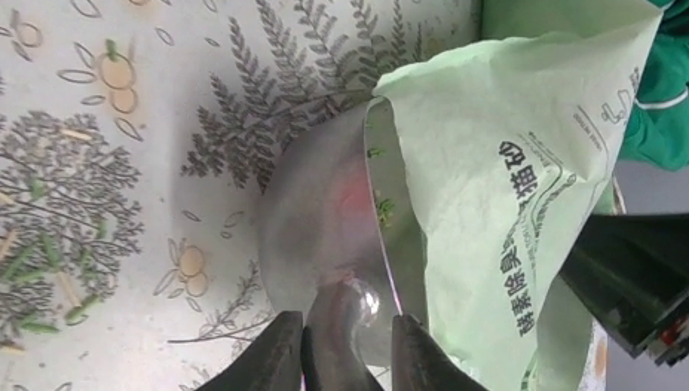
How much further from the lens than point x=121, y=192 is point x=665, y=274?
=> 15.7cm, approximately.
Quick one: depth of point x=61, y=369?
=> Roughly 16.2cm from the viewpoint.
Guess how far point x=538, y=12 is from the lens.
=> Depth: 33.7cm.
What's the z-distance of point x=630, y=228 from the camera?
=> About 35.0cm from the camera.
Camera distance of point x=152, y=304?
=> It's roughly 18.6cm from the lens.
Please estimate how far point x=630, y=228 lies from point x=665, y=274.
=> Roughly 3.2cm in a straight line.
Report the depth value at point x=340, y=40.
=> Roughly 25.7cm.
